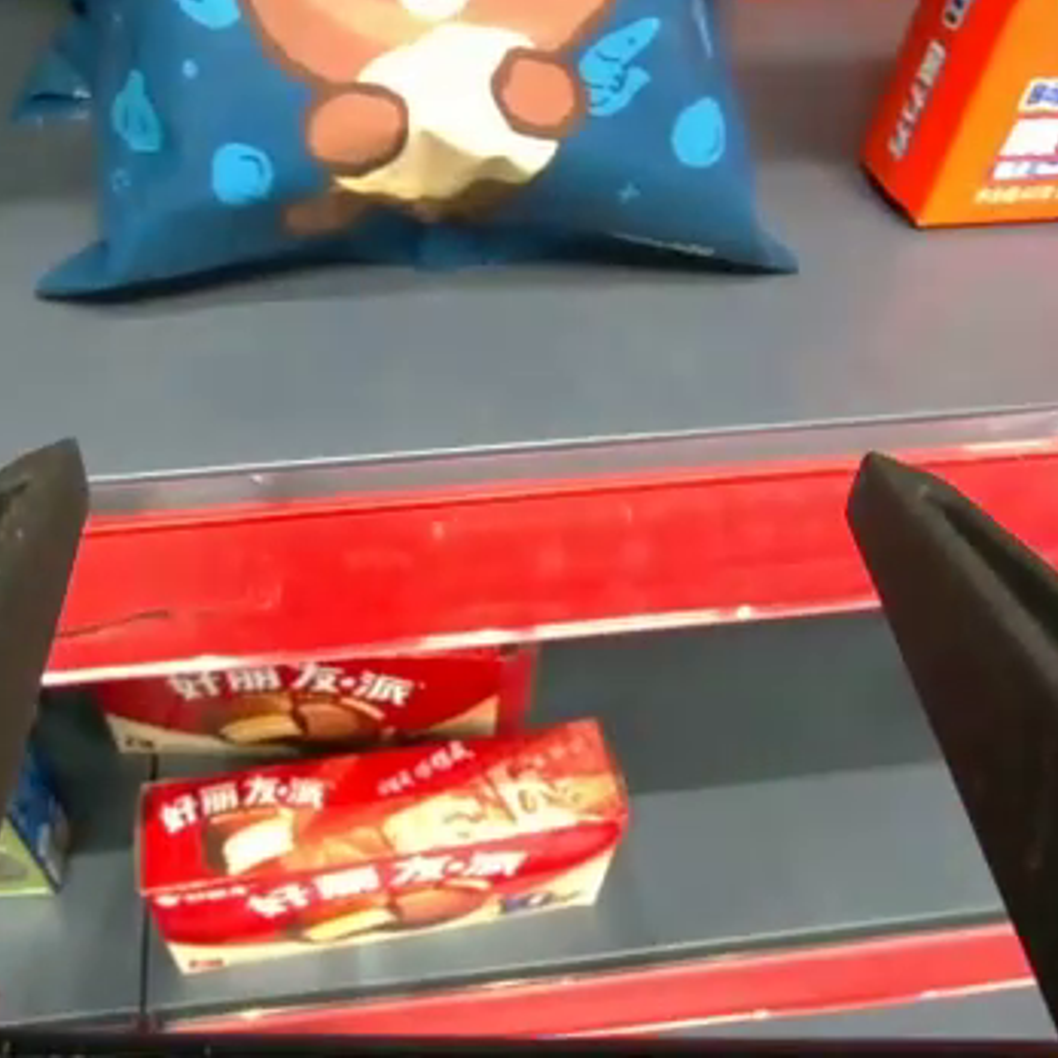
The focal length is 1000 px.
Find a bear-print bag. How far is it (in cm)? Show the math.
Location: (370, 111)
Opposite edges: (96, 130), (735, 105)
Span in pixels = √((735 − 96)² + (130 − 105)²) = 639 px
Physical span ≈ 15.2 cm
Depth = focal length × physical span ÷ span in pixels = 1000 × 15.2 ÷ 639 = 23.8 cm
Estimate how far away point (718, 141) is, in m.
0.23
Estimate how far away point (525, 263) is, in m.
0.27
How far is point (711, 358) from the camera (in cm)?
24.3
